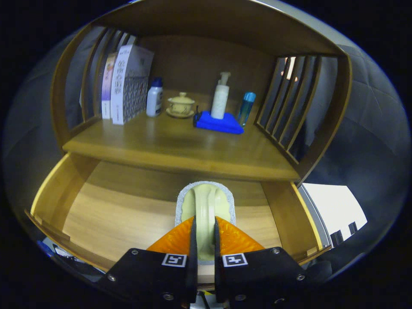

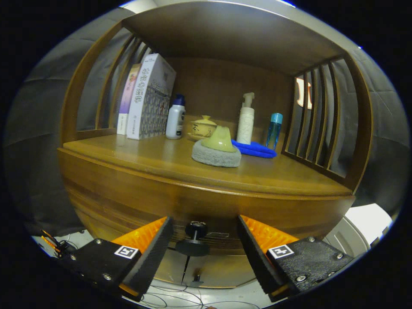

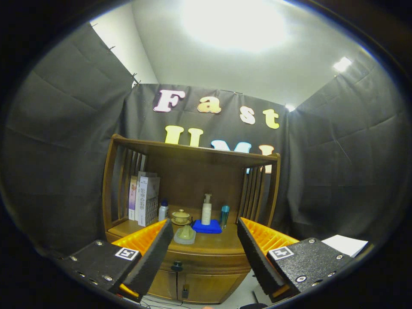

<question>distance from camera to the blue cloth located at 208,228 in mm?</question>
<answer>526 millimeters</answer>
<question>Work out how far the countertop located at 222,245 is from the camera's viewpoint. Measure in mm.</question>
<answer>407 millimeters</answer>
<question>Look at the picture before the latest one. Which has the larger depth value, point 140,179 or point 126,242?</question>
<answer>point 140,179</answer>
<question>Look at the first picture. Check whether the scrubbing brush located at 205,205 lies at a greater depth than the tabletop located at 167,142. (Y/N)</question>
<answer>N</answer>
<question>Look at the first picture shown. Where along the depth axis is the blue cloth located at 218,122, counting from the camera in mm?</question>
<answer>385 millimeters</answer>
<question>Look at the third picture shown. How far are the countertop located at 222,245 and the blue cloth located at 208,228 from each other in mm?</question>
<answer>130 millimeters</answer>
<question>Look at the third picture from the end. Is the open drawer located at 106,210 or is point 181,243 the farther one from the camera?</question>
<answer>the open drawer located at 106,210</answer>
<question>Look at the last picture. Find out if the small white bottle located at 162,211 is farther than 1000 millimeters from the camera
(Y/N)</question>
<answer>N</answer>
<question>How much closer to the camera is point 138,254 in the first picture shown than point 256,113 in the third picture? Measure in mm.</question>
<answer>1286 millimeters</answer>
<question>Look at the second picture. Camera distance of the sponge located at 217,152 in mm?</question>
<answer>195 millimeters</answer>
